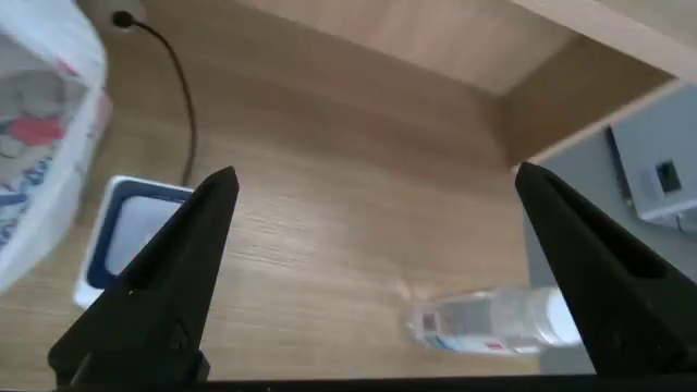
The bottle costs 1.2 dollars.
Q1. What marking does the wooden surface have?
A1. It has a light brown wood-grain pattern.

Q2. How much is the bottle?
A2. The bottle costs 1.2 dollars.

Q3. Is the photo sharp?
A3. No, the photo looks soft and blurry.

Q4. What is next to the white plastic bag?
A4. A white and dark blue device with a black cable is next to the bag.

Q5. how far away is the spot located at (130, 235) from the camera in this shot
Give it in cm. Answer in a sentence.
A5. The picture puts the spot located at (130, 235) at a depth of 28.9 cm.

